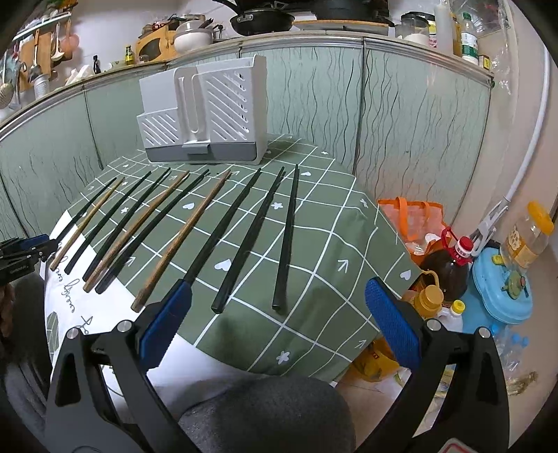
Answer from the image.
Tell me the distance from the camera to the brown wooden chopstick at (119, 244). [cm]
19.5

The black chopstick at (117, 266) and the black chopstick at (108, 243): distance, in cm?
4.8

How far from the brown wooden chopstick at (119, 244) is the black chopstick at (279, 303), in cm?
18.8

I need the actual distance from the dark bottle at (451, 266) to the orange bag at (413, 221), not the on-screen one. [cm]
21.7

